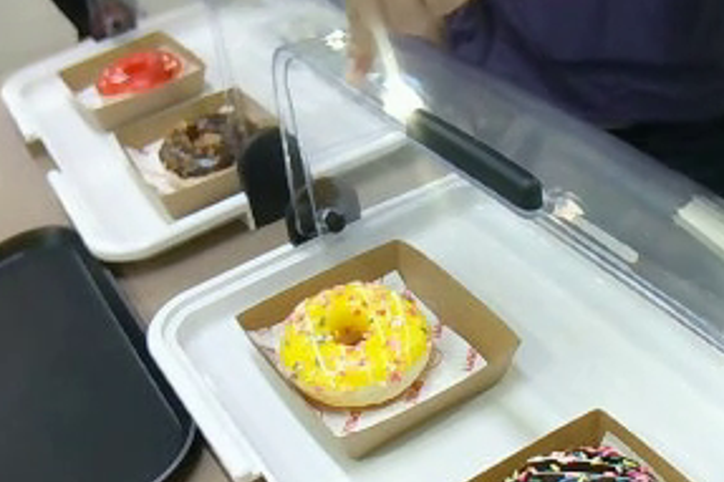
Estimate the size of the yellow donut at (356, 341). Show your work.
Actual size ~ 9.1 cm
Edges: (281, 345), (430, 345)
Size in the image = 430 - 281 = 149 px
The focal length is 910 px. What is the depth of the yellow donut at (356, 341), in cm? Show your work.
Depth = focal length * actual size / size in the image = 910 * 9.1 / 149 = 55.6 cm
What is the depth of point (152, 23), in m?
0.999
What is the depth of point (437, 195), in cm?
69.2
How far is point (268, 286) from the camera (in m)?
0.630
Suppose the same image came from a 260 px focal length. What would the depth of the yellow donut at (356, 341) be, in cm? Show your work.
Depth = focal length * actual size / size in the image = 260 * 9.1 / 149 = 15.9 cm
